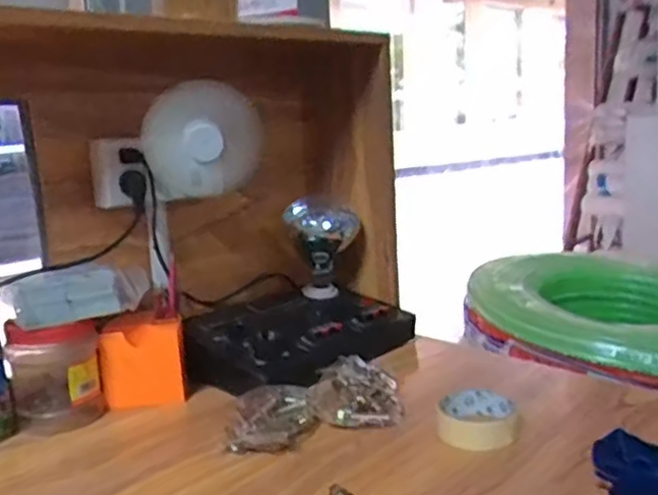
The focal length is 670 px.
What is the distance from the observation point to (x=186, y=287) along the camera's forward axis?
1026 millimetres

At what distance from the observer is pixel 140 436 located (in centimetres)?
76.2

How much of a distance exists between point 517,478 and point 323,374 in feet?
0.919

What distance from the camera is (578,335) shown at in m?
0.985

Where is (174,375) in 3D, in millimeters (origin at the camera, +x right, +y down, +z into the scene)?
(-190, 157, 817)

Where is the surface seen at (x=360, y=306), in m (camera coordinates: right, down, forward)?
(0.050, 0.094, 1.066)

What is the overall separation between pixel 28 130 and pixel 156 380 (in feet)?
1.113

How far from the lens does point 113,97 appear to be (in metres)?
0.845

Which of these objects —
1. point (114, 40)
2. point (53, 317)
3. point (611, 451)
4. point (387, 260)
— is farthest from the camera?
point (387, 260)

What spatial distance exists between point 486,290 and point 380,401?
1.579ft

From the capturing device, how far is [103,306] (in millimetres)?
771

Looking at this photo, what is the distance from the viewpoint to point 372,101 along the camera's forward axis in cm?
104.0

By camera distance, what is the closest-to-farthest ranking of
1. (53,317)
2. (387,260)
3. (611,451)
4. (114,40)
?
(611,451)
(53,317)
(114,40)
(387,260)

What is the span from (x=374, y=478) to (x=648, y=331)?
58.0 cm

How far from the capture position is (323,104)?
1090 millimetres

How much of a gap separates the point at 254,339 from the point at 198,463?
0.696 feet

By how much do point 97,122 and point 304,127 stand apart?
377 mm

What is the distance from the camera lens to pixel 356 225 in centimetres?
106.3

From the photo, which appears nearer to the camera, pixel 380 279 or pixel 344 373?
pixel 344 373

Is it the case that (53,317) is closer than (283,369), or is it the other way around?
(53,317)

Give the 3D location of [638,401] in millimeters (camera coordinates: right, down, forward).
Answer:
(359, 179, 776)

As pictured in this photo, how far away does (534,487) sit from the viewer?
611 mm

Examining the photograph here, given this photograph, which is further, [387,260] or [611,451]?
[387,260]
